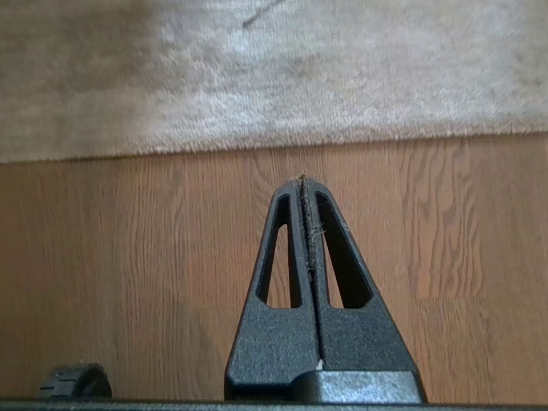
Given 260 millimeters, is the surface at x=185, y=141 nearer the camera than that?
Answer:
No.
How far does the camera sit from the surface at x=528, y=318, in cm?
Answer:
Estimated at 59.7 centimeters.
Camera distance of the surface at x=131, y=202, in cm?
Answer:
Roughly 64.7 centimeters from the viewpoint.
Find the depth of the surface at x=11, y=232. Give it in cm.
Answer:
Approximately 65.0 centimeters.
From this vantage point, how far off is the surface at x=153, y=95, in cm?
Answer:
65.9 centimeters from the camera.
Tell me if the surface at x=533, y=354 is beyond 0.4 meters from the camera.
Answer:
Yes.
